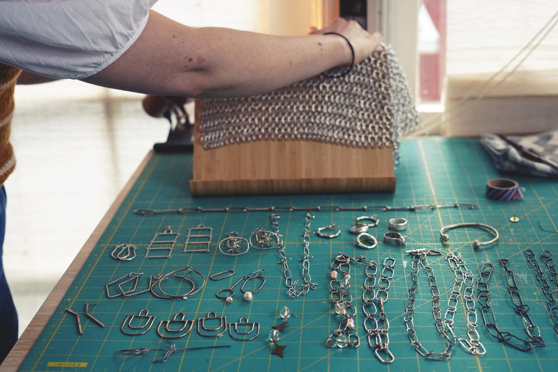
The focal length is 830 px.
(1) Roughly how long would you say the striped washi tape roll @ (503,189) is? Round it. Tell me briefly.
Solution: Estimated 4 cm.
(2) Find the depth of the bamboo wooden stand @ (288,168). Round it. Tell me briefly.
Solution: It's 104 cm away.
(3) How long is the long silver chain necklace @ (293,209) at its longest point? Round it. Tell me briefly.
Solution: Looks like 42 cm.
